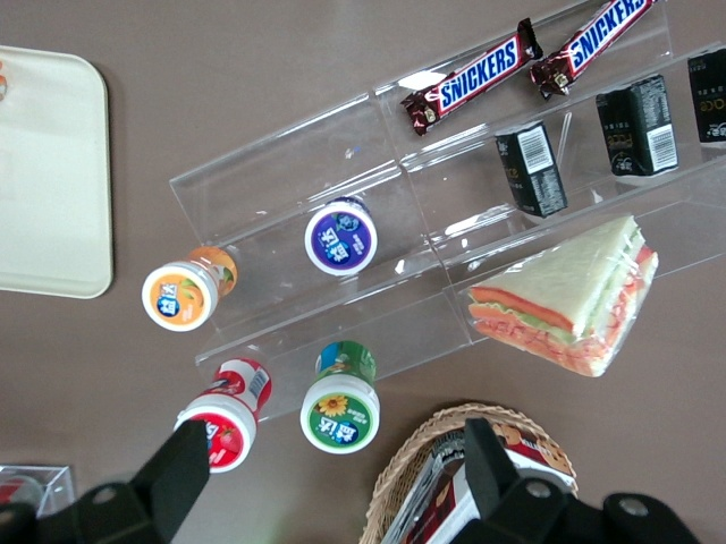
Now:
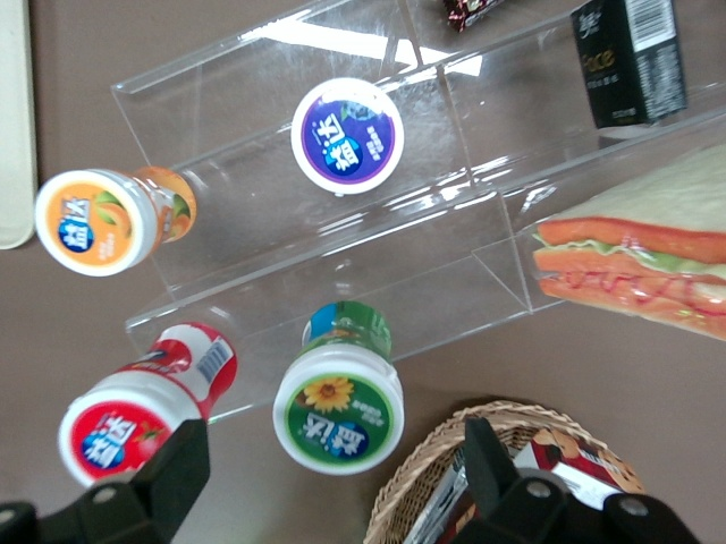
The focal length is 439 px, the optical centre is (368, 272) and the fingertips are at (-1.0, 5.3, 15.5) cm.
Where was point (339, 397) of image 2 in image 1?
[339, 407]
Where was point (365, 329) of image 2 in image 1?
[356, 362]
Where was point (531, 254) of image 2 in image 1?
[467, 306]
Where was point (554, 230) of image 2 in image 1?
[478, 293]
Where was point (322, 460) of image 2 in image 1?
[331, 445]
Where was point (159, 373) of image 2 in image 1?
[228, 395]
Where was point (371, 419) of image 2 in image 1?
[359, 420]
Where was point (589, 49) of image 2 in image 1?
[505, 163]
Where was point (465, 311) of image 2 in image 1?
[426, 344]
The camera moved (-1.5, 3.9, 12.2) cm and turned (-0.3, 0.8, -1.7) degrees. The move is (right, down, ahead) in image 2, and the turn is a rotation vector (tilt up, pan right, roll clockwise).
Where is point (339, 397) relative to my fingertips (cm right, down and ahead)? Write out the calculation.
Same point in image 1: (339, 407)
Lens distortion: small
With the camera's turn undone = (339, 407) rotated by (0.3, -0.8, 1.7) degrees = (329, 404)
Shift in x = 329 - 339 = -10 px
Pixels from centre = 329 - 368 = -39 px
Depth = (focal length * move right - pixels from centre * move ahead) / shift = (439 * (-1.5) - (-39) * 12.2) / (-10) = (-658.5 - (-475.8)) / (-10) = -182.7 / (-10) = 18.3 cm
Right of the camera = (x - centre x) * depth / focal length = (339 - 368) * 18.3 / 439 = -1.2 cm
Down from the camera = (y - centre y) * depth / focal length = (397 - 272) * 18.3 / 439 = 5.2 cm
Offset = (right, down, depth) - fingertips = (-1.2, 5.2, 18.3) - (-1.0, 5.3, 15.5) = (-0.2, -0.1, 2.8) cm
Between the fingers? no
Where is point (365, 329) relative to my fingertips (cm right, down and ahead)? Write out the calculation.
Same point in image 1: (356, 362)
Lens distortion: small
With the camera's turn undone = (356, 362) rotated by (0.3, -0.8, 1.7) degrees = (347, 359)
Shift in y = 359 - 329 = 30 px
Pixels from centre = 359 - 272 = 87 px
Depth = (focal length * move down - pixels from centre * move ahead) / shift = (439 * 3.9 - 87 * 12.2) / 30 = (1712.1 - 1061.4) / 30 = 650.7 / 30 = 21.7 cm
Right of the camera = (x - centre x) * depth / focal length = (365 - 368) * 21.7 / 439 = -0.1 cm
Down from the camera = (y - centre y) * depth / focal length = (329 - 272) * 21.7 / 439 = 2.8 cm
Offset = (right, down, depth) - fingertips = (-0.1, 2.8, 21.7) - (-1.0, 5.3, 15.5) = (0.9, -2.5, 6.2) cm
Between the fingers? no
